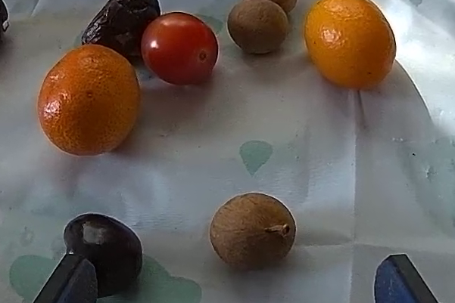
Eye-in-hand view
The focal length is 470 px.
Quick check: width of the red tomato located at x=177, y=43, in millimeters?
30 mm wide.

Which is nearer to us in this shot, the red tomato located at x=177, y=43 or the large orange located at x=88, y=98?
That would be the large orange.

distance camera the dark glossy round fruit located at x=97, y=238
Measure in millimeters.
The dark glossy round fruit located at x=97, y=238 sits about 136 mm away.

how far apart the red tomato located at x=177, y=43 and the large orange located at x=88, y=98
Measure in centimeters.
It comes to 4.3 cm.

